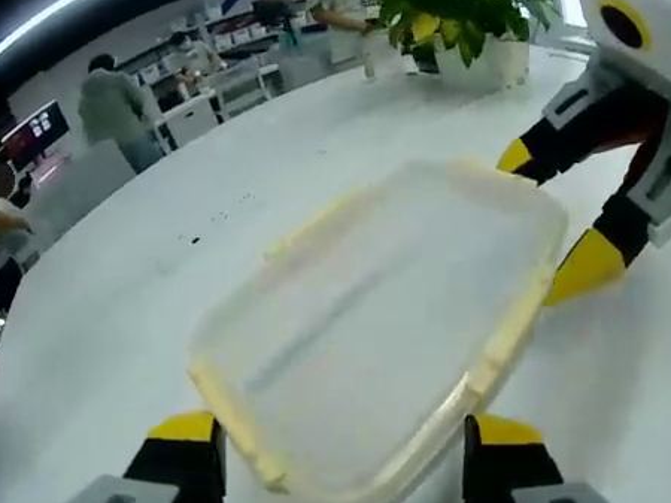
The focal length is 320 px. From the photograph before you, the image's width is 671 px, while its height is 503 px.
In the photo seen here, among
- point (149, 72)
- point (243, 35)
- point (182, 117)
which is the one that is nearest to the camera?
point (182, 117)

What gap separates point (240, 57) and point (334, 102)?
5360mm

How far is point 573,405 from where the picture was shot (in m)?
0.116

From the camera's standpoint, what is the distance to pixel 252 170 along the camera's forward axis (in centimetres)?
45.2

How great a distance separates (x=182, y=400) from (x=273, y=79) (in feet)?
10.224

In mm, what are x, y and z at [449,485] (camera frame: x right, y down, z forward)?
(53, 109, 109)

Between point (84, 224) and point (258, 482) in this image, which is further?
point (84, 224)

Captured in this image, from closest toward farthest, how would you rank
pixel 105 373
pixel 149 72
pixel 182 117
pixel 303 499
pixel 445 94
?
pixel 303 499 < pixel 105 373 < pixel 445 94 < pixel 182 117 < pixel 149 72

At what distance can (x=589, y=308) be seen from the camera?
0.152 meters

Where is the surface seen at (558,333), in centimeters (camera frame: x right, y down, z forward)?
(13.4, 4.7, 14.9)

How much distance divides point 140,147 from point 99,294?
6.358 feet

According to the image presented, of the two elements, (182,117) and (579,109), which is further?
(182,117)

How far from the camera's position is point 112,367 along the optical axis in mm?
223

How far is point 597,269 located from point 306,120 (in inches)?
23.07

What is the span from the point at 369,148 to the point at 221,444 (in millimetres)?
383

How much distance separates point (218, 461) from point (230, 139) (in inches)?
27.36

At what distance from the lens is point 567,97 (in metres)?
0.129

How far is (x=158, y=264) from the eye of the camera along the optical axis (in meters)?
0.328

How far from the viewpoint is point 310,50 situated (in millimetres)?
2259

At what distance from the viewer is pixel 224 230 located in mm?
338

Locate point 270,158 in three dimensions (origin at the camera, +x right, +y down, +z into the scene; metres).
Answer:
(-0.101, -0.144, 0.467)

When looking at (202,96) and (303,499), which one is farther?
(202,96)

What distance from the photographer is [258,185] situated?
1.319 feet
